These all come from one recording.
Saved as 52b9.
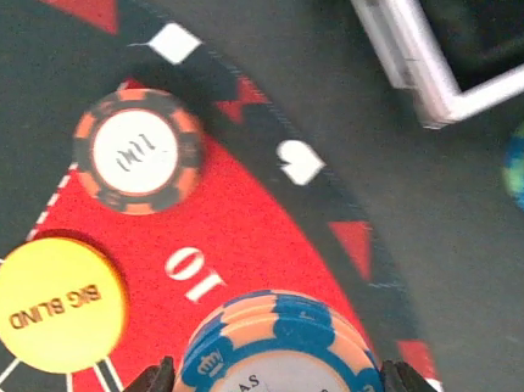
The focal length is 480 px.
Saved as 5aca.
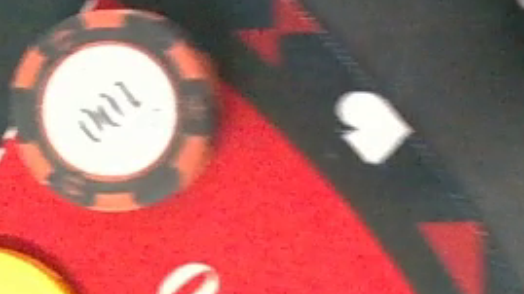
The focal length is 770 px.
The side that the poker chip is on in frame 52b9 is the left.
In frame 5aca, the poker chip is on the left.
